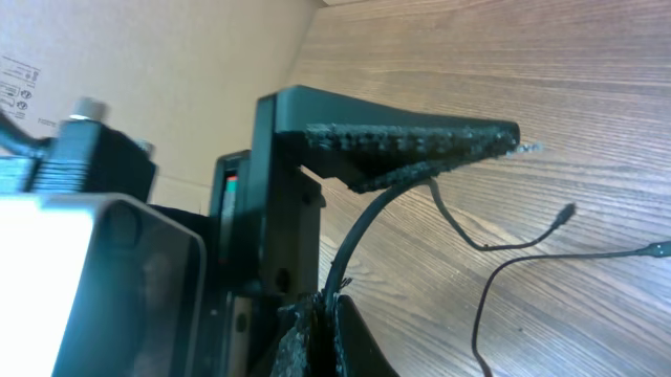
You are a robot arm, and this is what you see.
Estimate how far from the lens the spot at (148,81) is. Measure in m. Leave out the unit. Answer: 0.814
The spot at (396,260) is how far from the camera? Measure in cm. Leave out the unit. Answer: 57.8
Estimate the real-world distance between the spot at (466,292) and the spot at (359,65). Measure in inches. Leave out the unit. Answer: 21.2
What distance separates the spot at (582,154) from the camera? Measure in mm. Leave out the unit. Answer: 415
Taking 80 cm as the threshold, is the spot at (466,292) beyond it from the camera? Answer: No.
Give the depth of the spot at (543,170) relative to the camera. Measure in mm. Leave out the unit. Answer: 443
